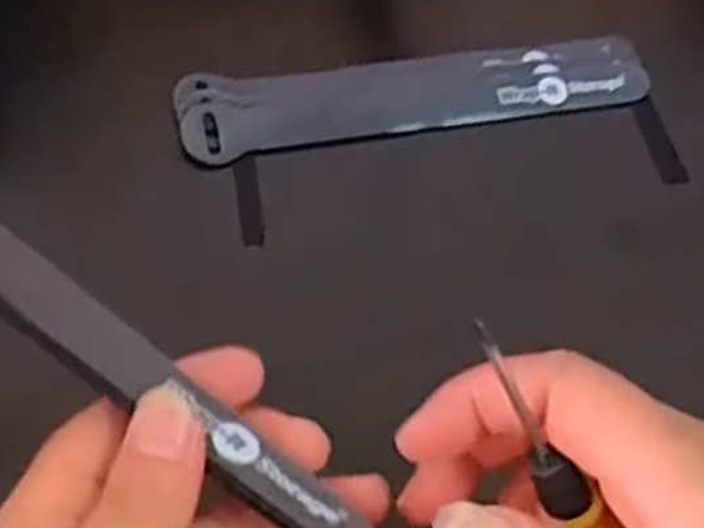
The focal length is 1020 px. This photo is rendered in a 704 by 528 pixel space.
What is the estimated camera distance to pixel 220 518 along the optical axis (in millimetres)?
283

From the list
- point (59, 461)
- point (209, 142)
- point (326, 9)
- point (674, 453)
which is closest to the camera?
point (674, 453)

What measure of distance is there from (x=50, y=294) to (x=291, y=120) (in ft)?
0.56

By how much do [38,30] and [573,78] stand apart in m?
0.25

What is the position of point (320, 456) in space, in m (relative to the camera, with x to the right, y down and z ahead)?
(-0.009, 0.052, 0.275)

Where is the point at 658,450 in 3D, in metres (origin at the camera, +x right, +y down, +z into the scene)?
(0.069, 0.042, 0.229)

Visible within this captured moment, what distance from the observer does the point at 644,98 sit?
17.53 inches

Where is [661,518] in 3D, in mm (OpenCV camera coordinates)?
(69, 57, 225)

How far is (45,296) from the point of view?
0.27m

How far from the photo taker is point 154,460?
0.24 m

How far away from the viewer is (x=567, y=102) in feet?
1.45

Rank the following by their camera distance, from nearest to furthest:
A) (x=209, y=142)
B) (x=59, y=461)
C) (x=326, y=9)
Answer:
(x=59, y=461) → (x=209, y=142) → (x=326, y=9)

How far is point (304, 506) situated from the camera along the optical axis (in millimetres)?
258

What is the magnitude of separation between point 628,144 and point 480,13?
129 millimetres

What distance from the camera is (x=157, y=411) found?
0.823 feet

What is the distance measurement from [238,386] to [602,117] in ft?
0.76

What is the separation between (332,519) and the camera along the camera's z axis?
0.26m

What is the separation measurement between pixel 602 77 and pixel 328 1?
5.93 inches

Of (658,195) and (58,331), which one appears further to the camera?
(658,195)

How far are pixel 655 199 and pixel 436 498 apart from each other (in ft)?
0.66

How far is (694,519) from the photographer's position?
221 millimetres
